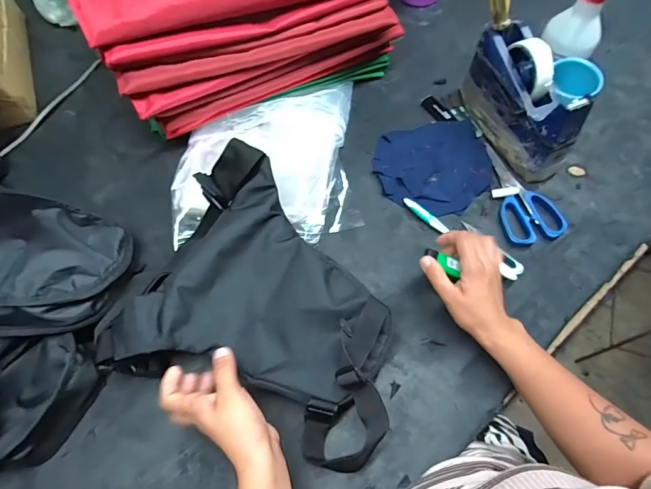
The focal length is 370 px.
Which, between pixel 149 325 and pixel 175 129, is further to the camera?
pixel 175 129

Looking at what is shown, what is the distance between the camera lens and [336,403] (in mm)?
365

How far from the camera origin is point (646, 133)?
56.0 cm

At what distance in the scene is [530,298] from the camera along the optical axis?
0.456 m

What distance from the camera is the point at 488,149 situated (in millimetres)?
560

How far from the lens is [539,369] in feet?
1.168

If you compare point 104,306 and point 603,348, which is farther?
point 603,348

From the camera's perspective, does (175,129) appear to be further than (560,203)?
Yes

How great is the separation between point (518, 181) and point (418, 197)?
0.156m

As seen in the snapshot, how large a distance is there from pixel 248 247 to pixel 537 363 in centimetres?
33.9

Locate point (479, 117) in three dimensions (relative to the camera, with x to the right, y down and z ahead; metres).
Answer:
(0.243, -0.195, 0.576)

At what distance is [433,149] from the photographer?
0.565 m

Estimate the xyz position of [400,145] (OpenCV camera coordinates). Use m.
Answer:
(0.118, -0.149, 0.569)

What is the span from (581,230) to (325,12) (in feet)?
1.518

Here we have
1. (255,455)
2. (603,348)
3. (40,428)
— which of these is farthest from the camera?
(603,348)

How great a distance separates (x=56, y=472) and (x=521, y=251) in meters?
0.616

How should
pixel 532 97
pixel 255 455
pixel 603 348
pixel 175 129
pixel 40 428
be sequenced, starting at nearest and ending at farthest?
pixel 255 455 < pixel 40 428 < pixel 532 97 < pixel 175 129 < pixel 603 348

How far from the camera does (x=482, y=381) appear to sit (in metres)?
0.401

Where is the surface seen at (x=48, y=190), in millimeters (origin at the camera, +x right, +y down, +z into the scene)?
(-388, -72, 553)

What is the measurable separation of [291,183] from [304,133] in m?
0.091

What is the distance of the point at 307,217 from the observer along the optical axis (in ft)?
1.686

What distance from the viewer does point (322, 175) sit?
0.550m

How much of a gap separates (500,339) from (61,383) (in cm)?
46.5
